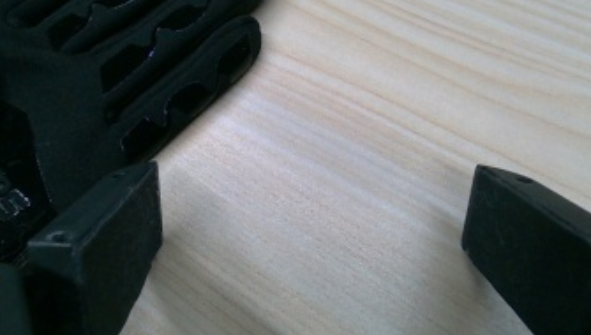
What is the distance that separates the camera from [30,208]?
9.3 cm

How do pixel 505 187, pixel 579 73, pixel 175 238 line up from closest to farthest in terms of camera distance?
pixel 505 187, pixel 175 238, pixel 579 73

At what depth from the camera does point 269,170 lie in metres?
0.11

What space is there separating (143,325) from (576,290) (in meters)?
0.09

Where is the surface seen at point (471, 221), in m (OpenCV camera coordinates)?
(0.040, 0.012, 0.090)

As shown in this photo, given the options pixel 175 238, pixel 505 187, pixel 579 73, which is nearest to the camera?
pixel 505 187

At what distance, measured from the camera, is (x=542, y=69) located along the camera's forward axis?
0.14 meters

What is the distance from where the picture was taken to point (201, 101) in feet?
0.39

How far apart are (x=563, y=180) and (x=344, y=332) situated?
0.260 feet

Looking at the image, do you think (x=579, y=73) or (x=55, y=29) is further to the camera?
(x=579, y=73)

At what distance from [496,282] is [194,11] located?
0.370ft

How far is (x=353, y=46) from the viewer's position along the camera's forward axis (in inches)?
5.39

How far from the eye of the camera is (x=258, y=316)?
9.6 centimetres

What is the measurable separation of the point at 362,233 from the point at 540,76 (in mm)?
87

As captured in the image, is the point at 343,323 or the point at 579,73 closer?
the point at 343,323

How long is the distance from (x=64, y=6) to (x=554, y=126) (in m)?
0.17

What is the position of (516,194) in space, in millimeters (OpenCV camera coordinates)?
(43, 5, 77)

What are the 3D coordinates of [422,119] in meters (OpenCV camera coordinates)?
(0.040, -0.016, 0.124)

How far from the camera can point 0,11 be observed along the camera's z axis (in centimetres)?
11.5

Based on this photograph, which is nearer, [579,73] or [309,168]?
[309,168]

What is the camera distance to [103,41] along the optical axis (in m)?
0.12

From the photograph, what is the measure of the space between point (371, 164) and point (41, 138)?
0.307ft

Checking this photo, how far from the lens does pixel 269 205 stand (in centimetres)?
10.9
